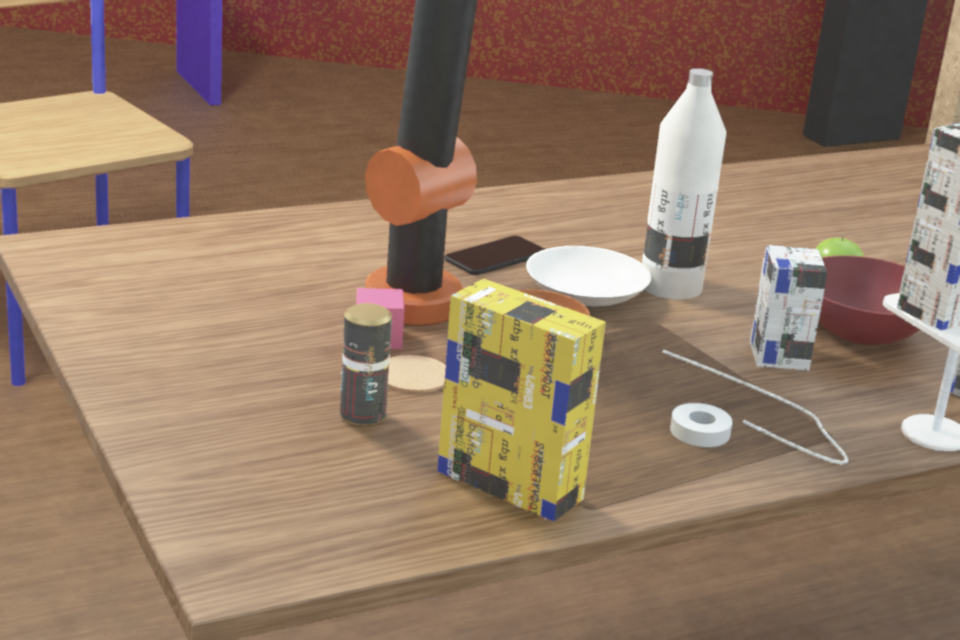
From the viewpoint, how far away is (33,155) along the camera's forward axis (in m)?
3.173

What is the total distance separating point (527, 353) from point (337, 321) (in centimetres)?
50.3

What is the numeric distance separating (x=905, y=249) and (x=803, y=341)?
19.95 inches

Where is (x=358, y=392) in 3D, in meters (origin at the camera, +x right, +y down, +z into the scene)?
(-0.136, 0.081, 1.787)

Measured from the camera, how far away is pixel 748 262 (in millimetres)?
2341

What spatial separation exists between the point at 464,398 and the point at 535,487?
0.391ft

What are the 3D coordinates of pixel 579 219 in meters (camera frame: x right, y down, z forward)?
(0.153, -0.154, 2.443)

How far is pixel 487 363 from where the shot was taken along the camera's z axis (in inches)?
64.63

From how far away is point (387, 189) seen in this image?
6.581 ft

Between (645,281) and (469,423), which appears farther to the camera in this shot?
(645,281)

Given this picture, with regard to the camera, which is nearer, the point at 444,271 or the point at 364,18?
the point at 444,271

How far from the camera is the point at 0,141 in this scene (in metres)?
3.230

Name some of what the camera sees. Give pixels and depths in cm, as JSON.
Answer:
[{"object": "box", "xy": [519, 397], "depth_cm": 163.1}]

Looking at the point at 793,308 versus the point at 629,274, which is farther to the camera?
the point at 629,274

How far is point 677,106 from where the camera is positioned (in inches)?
83.45

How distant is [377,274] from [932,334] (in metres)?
0.722

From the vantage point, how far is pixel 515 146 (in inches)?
191.21

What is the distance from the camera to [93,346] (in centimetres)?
193.6
